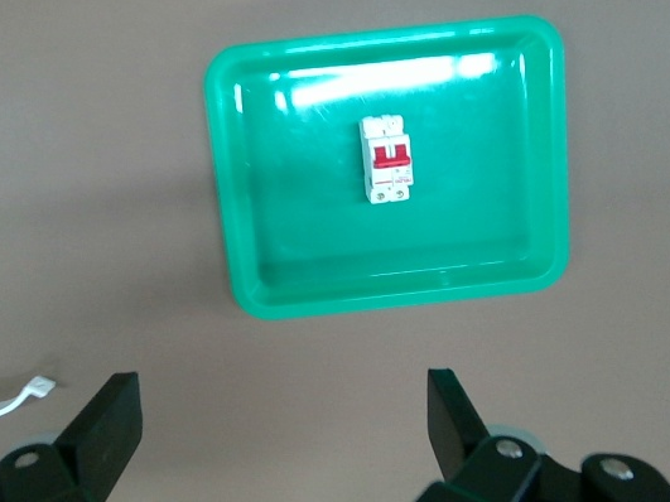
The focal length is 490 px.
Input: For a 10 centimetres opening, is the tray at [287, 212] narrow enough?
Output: No.
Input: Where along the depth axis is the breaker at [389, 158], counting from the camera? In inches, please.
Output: 16.5 inches.
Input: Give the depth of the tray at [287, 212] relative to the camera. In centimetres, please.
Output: 49.3 centimetres.
